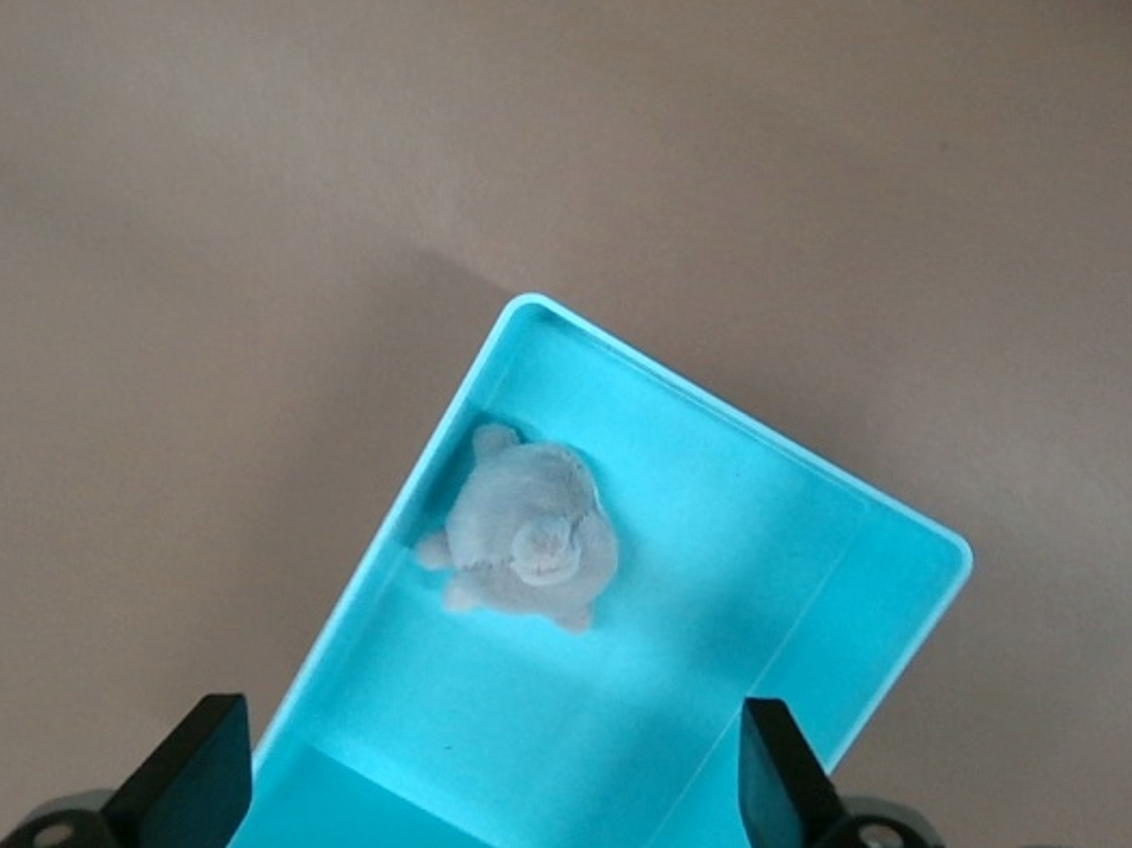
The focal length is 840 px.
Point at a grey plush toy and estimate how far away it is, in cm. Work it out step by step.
Location: (528, 545)
Edges: (492, 608), (568, 451)
Size in pixels = sqrt((568 - 492)^2 + (608 - 451)^2) = 174 px
Physical size: about 9.0 cm
Depth = focal length * physical size / size in pixels = 840 * 9.0 / 174 = 43.4 cm
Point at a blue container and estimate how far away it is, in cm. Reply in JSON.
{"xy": [480, 775], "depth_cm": 51.0}
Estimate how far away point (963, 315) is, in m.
0.458
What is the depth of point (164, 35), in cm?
44.8
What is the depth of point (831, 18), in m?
0.437
